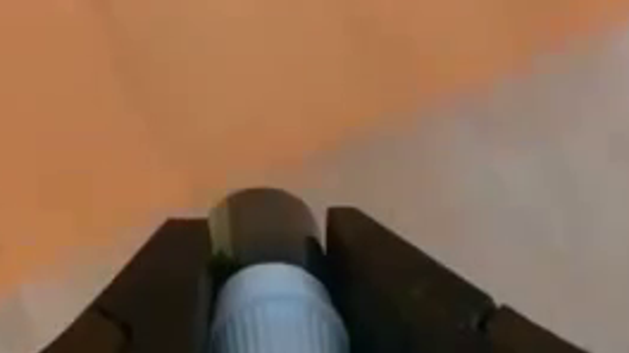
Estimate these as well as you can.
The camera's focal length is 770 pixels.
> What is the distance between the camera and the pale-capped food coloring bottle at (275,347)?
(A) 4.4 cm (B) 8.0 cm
B
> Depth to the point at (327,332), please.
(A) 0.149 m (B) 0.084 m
B
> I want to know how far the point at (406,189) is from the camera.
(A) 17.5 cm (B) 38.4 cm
A
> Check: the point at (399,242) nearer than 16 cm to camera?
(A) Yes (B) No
A
